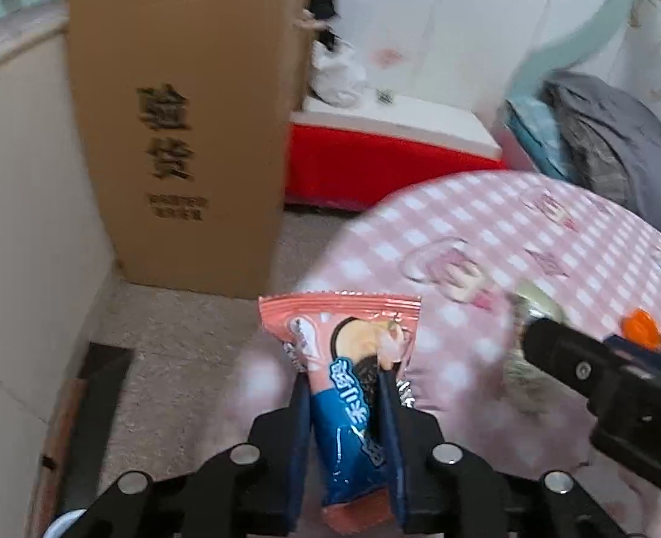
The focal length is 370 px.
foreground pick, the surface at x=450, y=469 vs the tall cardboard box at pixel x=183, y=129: surface at x=450, y=469
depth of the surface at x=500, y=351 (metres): 0.160
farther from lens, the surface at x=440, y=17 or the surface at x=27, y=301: surface at x=440, y=17
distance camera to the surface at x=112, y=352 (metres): 0.837
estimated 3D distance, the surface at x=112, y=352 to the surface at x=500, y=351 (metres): 0.960
